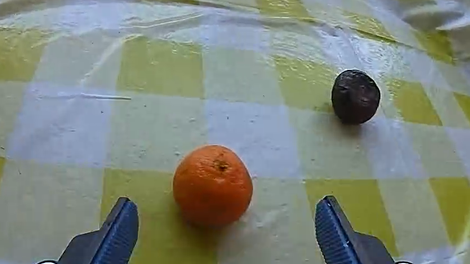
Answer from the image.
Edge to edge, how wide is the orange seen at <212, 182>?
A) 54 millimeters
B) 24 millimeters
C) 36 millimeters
C) 36 millimeters
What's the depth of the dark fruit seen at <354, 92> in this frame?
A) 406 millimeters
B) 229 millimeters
B) 229 millimeters
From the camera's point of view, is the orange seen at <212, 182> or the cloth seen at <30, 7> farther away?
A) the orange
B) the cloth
B) the cloth
